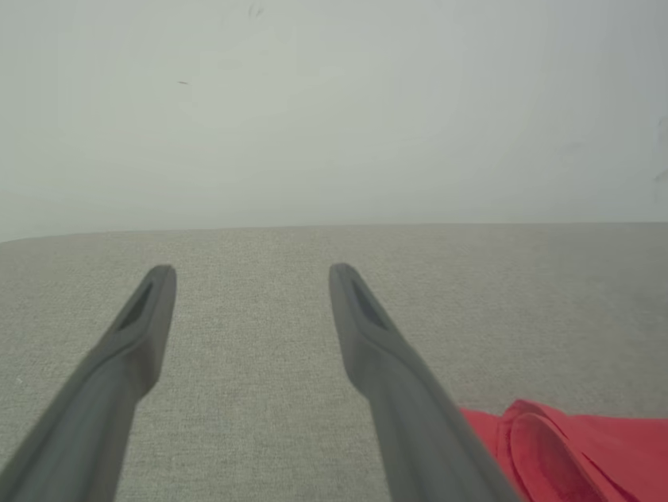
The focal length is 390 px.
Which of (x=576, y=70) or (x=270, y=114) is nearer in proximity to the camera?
(x=270, y=114)

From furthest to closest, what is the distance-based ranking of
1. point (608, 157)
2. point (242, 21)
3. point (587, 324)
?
point (608, 157) > point (242, 21) > point (587, 324)

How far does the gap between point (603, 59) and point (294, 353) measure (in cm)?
68.8

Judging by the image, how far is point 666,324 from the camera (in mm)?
369

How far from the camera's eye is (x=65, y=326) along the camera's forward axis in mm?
290

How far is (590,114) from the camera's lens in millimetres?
698

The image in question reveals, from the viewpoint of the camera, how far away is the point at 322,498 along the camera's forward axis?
20.7 cm

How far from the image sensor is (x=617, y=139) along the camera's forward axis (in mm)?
730

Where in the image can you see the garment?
(626, 467)

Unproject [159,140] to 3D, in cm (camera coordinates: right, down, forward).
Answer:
(-27.1, -17.3, 56.8)

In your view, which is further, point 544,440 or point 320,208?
point 320,208

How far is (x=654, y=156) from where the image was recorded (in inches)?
29.99

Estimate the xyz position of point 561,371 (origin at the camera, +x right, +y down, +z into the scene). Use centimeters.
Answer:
(16.2, 8.6, 30.6)

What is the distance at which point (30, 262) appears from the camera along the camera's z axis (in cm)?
38.1

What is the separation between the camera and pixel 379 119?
2.054ft

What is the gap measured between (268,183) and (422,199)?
0.27 m

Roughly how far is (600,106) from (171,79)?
68.4 cm

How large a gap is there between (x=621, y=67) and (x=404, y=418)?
2.652 feet
